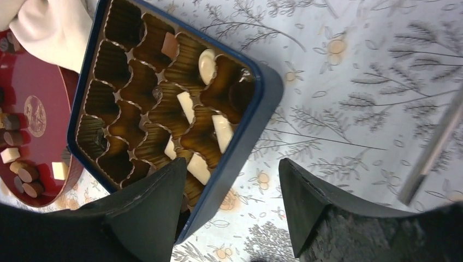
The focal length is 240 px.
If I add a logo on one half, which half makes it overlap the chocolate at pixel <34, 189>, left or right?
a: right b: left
b
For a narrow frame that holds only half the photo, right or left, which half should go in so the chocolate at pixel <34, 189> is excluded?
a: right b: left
a
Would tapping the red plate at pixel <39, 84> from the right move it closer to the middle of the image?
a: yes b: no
b
